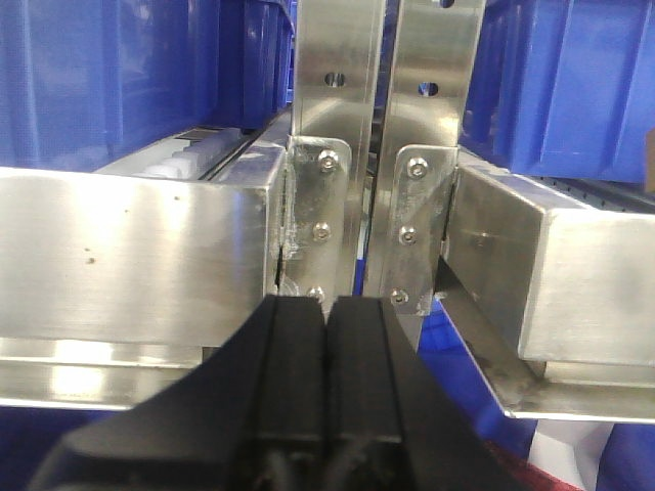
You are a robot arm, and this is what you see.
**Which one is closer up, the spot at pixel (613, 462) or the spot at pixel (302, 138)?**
The spot at pixel (302, 138).

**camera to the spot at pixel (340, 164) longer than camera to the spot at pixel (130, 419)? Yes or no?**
Yes.

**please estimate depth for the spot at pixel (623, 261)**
20.2 cm.

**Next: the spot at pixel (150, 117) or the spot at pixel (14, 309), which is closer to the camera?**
The spot at pixel (14, 309).

